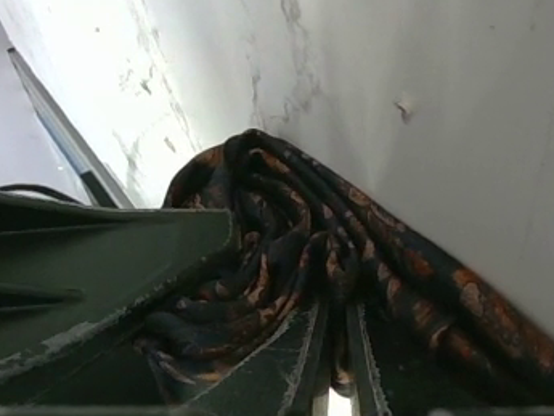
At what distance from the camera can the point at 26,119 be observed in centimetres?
73.5

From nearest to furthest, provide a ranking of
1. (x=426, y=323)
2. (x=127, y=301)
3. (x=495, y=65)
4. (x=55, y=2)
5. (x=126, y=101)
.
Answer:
(x=495, y=65) < (x=426, y=323) < (x=127, y=301) < (x=126, y=101) < (x=55, y=2)

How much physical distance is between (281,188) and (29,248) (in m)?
0.055

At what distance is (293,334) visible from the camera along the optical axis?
0.363 ft

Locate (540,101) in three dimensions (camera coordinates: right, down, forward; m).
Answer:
(0.032, -0.013, 0.074)

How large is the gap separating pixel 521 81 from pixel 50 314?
97 millimetres

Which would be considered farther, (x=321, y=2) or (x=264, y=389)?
(x=321, y=2)

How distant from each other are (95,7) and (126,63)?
25mm

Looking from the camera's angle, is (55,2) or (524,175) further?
(55,2)

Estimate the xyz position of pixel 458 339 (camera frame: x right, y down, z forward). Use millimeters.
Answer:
(30, 22, 102)

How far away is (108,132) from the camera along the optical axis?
0.373 m

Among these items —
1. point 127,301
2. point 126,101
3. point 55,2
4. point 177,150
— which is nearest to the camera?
point 127,301

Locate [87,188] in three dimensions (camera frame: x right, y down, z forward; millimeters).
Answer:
(-160, -16, 555)

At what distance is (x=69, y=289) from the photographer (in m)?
0.130

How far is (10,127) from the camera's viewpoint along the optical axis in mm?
733

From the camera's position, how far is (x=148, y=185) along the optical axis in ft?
1.120

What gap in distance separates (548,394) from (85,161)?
1.577 ft

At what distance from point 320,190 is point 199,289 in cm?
3.4

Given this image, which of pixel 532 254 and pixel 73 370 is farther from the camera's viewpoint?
pixel 73 370

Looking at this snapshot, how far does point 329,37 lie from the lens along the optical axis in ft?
0.364

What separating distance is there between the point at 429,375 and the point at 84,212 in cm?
8.9

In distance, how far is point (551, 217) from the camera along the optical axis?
82 mm

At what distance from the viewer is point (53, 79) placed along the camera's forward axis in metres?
0.473
